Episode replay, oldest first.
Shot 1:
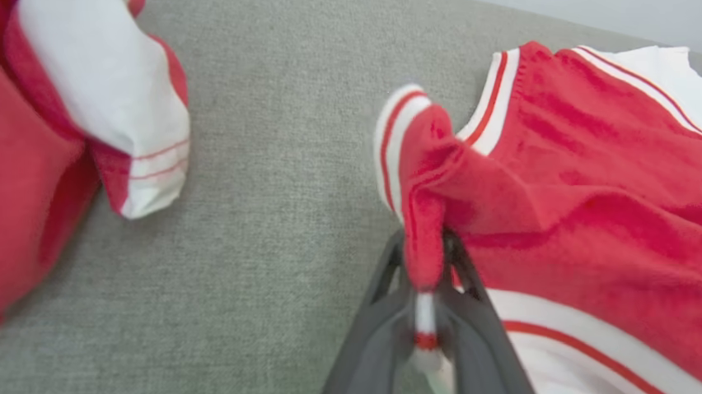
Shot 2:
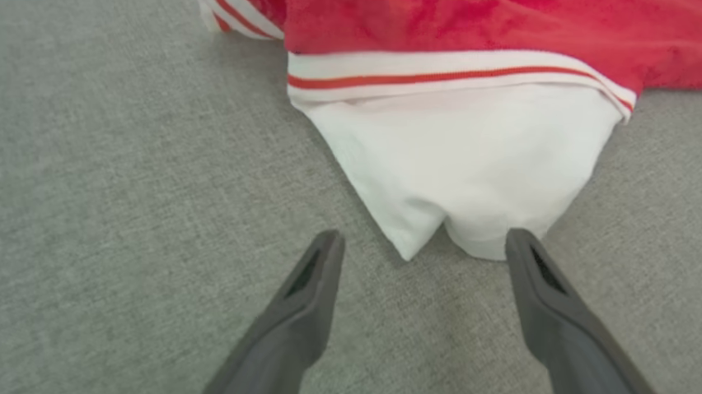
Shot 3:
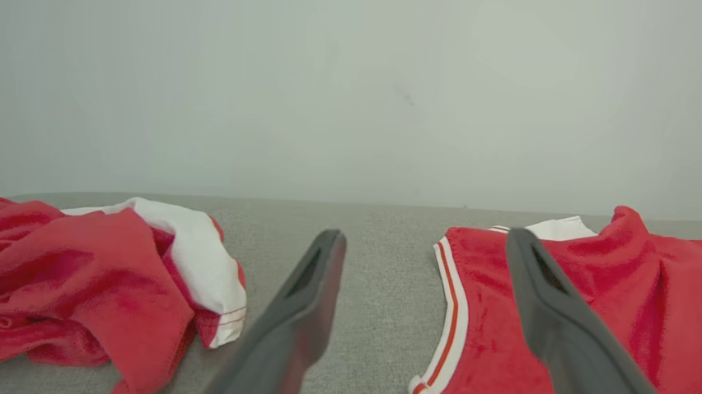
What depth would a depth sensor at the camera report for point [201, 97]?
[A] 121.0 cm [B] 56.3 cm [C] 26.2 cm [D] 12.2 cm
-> [B] 56.3 cm
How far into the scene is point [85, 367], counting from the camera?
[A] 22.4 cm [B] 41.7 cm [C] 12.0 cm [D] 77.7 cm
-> [A] 22.4 cm
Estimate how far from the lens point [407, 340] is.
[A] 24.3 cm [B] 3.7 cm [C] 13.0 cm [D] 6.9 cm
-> [A] 24.3 cm
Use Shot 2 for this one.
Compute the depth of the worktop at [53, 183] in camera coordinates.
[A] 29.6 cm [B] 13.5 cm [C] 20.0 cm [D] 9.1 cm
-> [B] 13.5 cm
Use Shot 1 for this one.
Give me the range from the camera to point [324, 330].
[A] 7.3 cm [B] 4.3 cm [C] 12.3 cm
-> [C] 12.3 cm
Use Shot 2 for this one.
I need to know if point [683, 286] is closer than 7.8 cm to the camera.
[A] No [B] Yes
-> [A] No
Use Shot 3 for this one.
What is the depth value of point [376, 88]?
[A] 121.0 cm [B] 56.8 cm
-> [B] 56.8 cm
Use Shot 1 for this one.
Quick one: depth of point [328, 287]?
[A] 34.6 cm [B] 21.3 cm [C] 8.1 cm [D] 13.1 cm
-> [D] 13.1 cm
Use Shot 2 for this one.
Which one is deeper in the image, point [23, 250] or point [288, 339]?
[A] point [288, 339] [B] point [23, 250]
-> [B] point [23, 250]
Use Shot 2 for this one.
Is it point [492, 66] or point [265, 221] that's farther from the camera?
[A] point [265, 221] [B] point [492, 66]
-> [B] point [492, 66]
